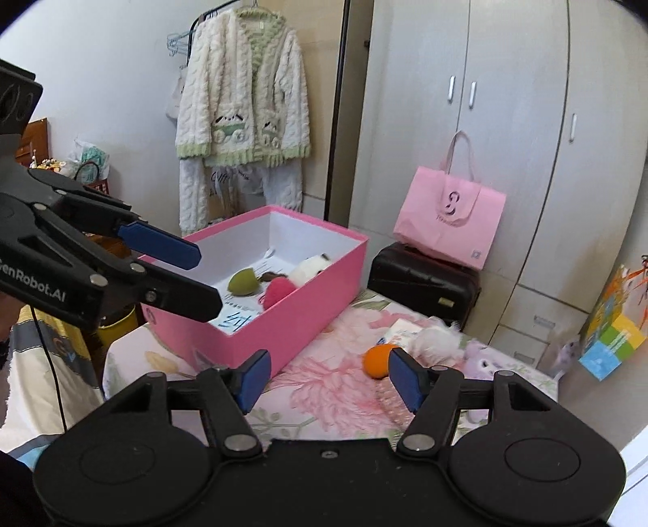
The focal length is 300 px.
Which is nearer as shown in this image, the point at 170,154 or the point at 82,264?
the point at 82,264

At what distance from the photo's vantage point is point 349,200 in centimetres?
139.5

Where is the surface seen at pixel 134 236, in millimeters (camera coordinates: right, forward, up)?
(-118, 155, 31)

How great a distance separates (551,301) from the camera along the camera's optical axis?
884mm

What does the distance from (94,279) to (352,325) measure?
1.302 ft

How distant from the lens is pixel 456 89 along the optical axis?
0.76 metres

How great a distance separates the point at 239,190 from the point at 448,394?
1691mm

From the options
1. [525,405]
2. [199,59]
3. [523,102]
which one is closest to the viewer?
[525,405]

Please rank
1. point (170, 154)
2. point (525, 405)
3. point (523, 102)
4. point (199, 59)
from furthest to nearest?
point (170, 154)
point (199, 59)
point (523, 102)
point (525, 405)

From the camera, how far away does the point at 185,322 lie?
291 millimetres

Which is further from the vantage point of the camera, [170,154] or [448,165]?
[170,154]

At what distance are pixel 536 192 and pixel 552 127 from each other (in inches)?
9.16

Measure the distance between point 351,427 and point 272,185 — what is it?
120.7 centimetres

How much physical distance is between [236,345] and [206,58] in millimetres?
1011

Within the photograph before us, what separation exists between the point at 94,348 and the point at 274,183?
107.7cm

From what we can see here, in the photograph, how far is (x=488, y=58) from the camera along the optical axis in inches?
25.65

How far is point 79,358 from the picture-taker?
75.7cm

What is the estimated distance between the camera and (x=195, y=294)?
4.98 inches

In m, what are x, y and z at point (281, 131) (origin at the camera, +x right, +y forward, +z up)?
(-0.191, 1.113, 0.640)

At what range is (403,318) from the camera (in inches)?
18.97

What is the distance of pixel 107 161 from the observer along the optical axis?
102.8 centimetres

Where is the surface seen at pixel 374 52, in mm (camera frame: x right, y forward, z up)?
(164, 827, 834)

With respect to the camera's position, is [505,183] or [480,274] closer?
[505,183]
